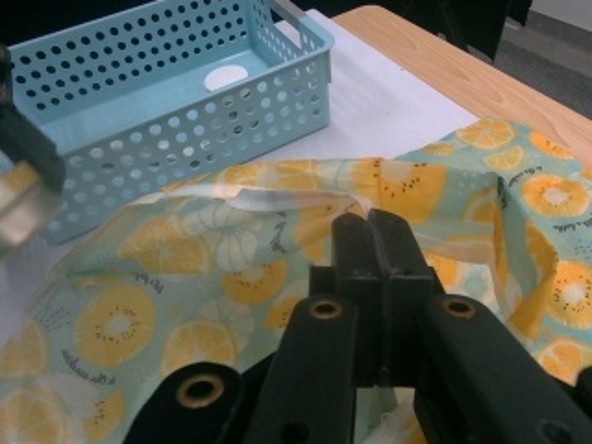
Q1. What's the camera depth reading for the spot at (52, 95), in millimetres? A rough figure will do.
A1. It's 450mm away.

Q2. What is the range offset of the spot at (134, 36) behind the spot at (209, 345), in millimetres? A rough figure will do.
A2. The gap is 189mm.

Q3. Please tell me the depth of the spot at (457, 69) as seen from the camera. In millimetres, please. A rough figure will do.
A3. Its depth is about 447mm.

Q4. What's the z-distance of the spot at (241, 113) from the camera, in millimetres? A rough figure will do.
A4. Estimated at 334mm.

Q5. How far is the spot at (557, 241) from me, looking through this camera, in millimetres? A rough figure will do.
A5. Approximately 262mm.

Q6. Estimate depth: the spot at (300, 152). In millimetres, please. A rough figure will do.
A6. Depth: 375mm.

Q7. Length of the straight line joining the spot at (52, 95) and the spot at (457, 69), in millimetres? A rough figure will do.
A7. About 447mm apart.

